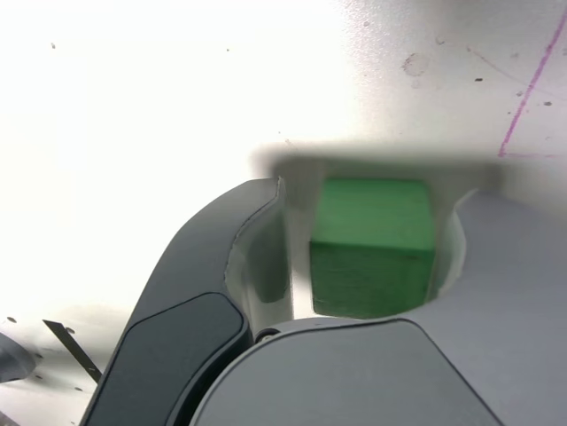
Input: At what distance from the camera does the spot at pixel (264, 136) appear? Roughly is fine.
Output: Maybe 0.14 m.
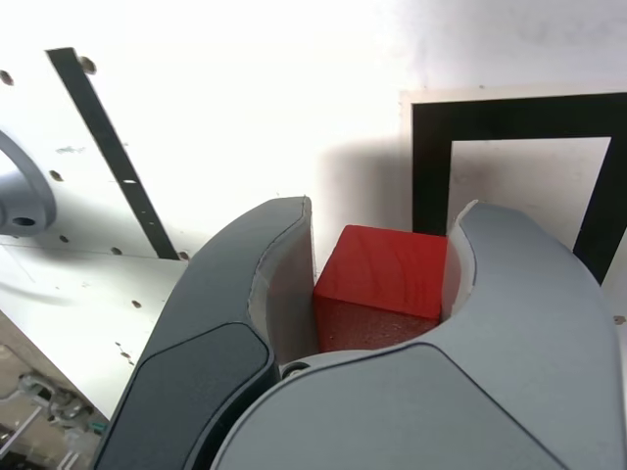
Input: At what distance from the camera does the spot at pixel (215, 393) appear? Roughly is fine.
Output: Maybe 0.06 m.
